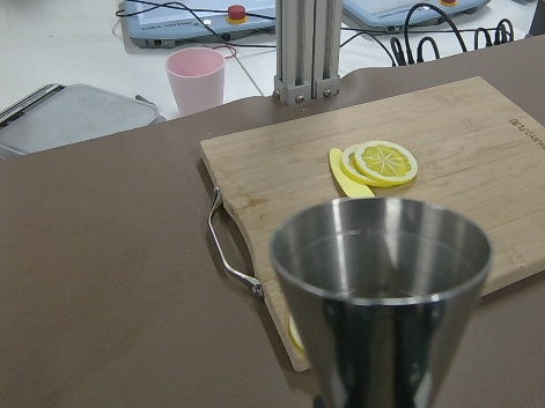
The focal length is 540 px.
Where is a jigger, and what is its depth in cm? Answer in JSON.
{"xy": [382, 276], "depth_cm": 19.4}
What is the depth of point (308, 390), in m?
0.340
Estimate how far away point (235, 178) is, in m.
0.464
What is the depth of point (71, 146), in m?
0.513
